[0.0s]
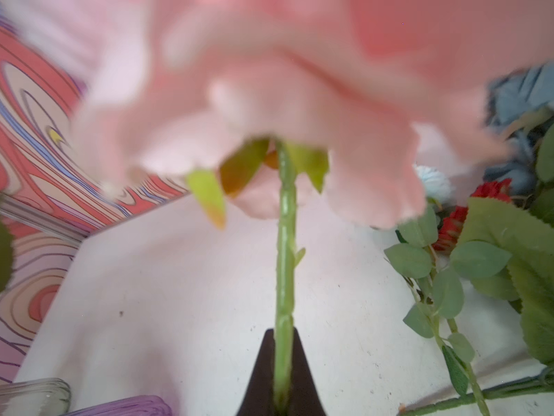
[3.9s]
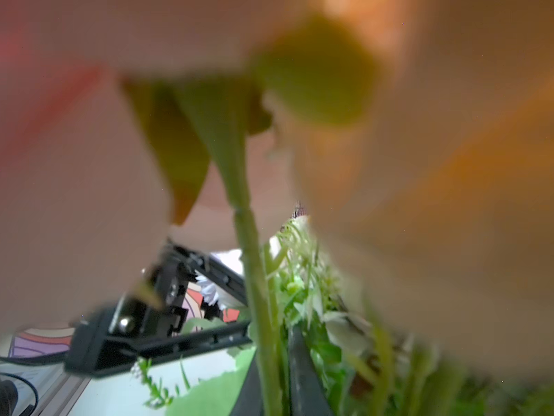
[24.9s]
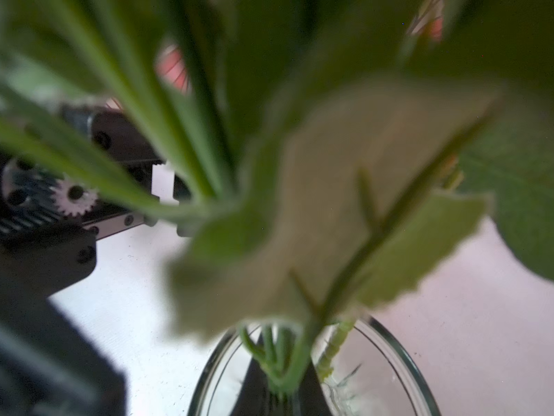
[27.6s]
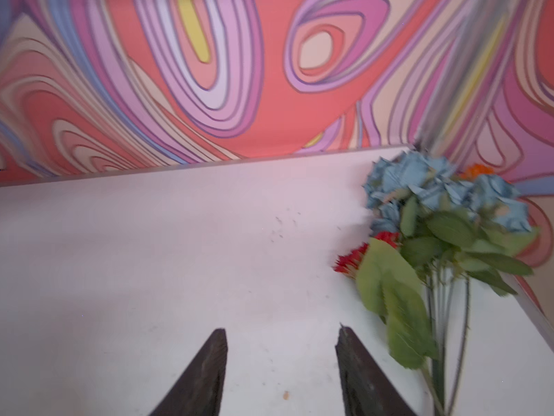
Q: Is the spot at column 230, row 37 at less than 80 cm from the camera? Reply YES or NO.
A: YES
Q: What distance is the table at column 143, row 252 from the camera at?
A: 37.9 cm
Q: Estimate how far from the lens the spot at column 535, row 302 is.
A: 30.2 cm
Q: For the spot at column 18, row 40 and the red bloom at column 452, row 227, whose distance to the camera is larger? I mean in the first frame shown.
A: the spot at column 18, row 40
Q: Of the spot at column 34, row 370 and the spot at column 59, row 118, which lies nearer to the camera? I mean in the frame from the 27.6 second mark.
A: the spot at column 34, row 370
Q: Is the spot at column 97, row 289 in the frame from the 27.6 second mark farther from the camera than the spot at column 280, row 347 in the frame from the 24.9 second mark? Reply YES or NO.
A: YES
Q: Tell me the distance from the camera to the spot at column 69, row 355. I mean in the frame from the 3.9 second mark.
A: 9.8 cm
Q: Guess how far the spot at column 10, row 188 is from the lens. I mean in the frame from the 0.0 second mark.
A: 61.9 cm
